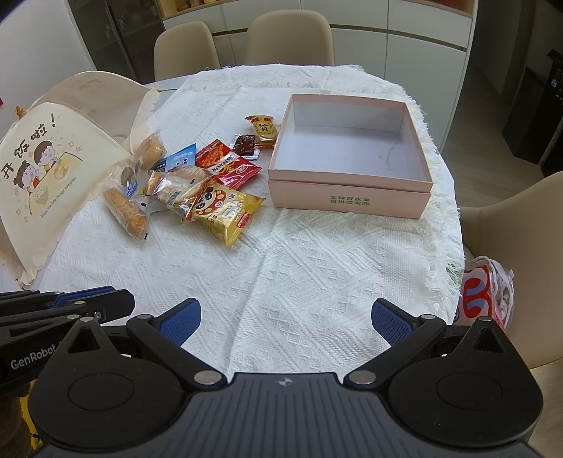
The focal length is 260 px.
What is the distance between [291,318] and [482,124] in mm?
2422

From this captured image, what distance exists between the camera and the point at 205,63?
1.174 meters

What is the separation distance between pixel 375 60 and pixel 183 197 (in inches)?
50.24

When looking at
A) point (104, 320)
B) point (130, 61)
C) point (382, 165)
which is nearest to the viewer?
point (104, 320)

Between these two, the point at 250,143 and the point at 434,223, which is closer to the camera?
the point at 434,223

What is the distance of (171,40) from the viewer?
42.24 inches

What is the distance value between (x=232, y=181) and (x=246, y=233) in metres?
0.093

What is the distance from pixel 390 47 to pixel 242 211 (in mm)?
1254

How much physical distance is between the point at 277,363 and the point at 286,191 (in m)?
0.207

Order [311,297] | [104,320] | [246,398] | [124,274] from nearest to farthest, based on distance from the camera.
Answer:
1. [246,398]
2. [104,320]
3. [311,297]
4. [124,274]

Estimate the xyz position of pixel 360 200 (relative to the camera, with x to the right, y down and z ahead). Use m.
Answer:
(0.093, -0.050, 0.320)

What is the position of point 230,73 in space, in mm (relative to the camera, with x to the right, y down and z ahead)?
(-163, -483, 642)

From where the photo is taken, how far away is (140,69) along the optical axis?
141.1 centimetres

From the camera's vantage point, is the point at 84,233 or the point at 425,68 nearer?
the point at 84,233

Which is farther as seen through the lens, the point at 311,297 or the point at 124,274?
the point at 124,274

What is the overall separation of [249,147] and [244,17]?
1193mm

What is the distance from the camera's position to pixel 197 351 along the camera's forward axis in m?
0.271

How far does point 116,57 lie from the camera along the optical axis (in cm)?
130.7

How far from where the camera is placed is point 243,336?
278mm

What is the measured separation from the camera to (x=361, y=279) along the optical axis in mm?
297

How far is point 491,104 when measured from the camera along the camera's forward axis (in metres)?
1.782

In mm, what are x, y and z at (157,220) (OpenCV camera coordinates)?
(-204, -32, 381)

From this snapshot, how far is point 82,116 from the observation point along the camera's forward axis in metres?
0.391
